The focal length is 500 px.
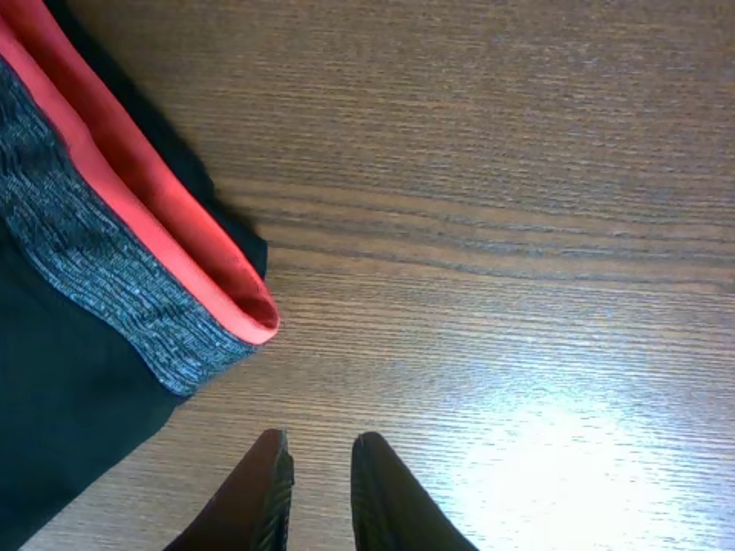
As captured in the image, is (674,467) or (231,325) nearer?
(231,325)

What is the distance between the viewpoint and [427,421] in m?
0.229

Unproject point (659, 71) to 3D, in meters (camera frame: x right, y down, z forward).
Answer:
(0.118, -0.083, 0.213)

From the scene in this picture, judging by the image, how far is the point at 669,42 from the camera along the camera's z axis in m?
0.212

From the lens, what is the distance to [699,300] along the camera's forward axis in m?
0.228

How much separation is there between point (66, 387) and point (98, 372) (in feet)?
0.055

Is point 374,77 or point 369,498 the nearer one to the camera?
point 369,498

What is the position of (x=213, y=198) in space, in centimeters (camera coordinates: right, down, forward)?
(-6.6, -3.3, 20.9)

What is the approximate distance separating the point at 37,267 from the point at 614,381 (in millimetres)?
259

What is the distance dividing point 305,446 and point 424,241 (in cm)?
10.8

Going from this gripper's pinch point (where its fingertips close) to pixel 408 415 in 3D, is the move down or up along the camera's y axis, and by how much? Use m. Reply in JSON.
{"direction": "down", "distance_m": 0.029}

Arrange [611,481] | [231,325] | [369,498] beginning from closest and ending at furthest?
[369,498] → [231,325] → [611,481]

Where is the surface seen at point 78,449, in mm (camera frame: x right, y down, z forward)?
(-133, 80, 216)

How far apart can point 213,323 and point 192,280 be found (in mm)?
19

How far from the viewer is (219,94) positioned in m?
0.203

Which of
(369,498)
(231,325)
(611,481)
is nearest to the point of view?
(369,498)

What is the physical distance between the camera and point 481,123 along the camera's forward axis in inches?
8.33

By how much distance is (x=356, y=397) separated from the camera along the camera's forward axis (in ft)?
0.738

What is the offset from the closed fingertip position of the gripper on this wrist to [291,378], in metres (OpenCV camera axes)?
(-0.025, 0.012, 0.127)

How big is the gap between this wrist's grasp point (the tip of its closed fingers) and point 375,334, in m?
0.128

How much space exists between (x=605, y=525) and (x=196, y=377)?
20.0 centimetres

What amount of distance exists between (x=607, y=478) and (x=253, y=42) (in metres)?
0.248

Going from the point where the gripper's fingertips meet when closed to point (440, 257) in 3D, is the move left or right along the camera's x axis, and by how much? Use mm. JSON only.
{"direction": "right", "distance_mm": 40}

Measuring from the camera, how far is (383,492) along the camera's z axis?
0.068m

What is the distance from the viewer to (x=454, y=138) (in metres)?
0.212

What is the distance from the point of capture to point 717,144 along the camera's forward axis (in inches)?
8.63
